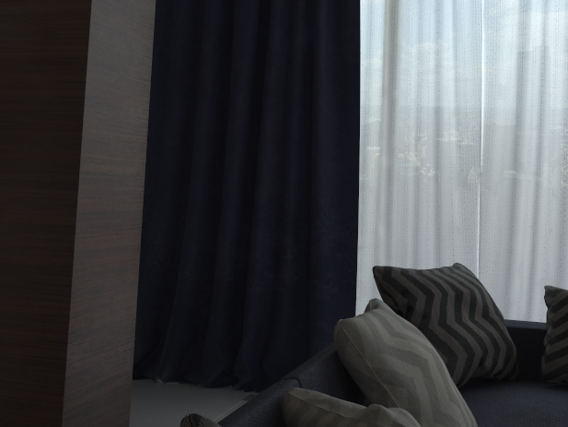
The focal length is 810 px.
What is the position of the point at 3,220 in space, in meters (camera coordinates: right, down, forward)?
(-0.93, 0.02, 2.77)

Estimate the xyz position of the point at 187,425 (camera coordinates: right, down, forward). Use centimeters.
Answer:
(-14, 31, 126)

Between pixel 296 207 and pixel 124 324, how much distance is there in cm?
137

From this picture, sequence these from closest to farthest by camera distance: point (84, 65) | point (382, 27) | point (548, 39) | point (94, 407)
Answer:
point (84, 65), point (94, 407), point (548, 39), point (382, 27)

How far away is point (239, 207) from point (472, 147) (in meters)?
1.23

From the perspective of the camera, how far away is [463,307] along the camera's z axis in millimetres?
3075

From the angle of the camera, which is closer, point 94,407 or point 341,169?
point 94,407

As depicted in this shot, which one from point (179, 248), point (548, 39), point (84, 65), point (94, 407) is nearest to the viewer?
point (84, 65)

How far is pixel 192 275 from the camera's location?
432 centimetres

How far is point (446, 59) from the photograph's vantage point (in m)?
4.01

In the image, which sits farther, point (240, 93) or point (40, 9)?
point (240, 93)

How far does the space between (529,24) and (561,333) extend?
155cm

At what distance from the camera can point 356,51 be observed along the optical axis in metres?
4.07

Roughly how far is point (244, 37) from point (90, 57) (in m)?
1.62

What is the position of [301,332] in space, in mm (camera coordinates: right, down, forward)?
(92, 594, 4243)

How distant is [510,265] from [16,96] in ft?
7.75

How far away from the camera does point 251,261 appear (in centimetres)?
419

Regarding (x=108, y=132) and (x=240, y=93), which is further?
(x=240, y=93)

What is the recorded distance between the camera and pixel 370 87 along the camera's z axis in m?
4.11

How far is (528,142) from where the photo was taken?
12.9 ft

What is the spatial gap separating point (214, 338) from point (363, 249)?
87 centimetres

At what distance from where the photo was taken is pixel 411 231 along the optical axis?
408 centimetres

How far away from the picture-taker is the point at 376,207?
416cm
